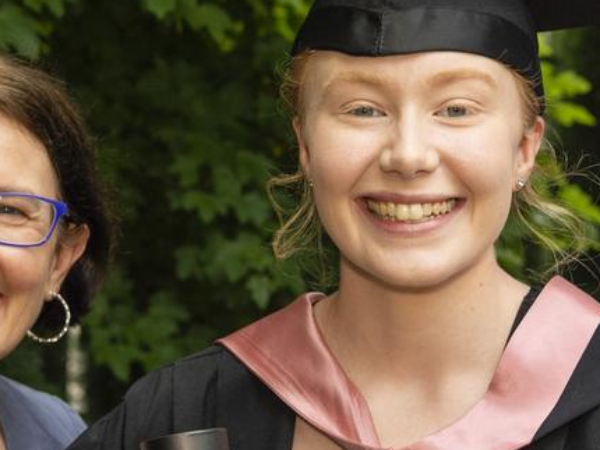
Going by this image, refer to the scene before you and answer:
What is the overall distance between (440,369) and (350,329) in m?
0.16

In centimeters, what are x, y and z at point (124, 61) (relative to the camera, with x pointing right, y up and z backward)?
(-51, 48, -476)

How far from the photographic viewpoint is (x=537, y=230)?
2.57m

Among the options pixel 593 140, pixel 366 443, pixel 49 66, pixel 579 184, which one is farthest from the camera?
pixel 593 140

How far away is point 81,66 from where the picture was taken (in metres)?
4.82

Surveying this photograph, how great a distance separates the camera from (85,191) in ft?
9.42

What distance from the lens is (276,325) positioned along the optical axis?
2437mm

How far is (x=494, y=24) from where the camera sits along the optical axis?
2.27 m

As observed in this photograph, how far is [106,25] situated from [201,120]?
40 centimetres

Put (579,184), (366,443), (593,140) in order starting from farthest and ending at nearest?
(593,140) > (579,184) > (366,443)

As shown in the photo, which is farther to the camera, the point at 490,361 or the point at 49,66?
the point at 49,66

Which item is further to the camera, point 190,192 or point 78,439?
point 190,192

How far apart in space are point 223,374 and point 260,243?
216cm

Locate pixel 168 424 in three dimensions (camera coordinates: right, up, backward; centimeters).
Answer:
(-20, -30, -237)

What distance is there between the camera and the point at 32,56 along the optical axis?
3.36 meters

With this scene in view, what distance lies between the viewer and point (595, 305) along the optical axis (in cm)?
230

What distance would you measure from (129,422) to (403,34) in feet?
2.32

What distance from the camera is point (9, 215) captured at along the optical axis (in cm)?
271

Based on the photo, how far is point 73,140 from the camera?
2827 millimetres

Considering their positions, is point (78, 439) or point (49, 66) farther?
point (49, 66)

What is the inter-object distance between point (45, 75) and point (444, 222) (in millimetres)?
991

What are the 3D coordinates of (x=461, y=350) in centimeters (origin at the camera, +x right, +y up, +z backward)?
(23, -18, -230)

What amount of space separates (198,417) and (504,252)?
2.48 meters
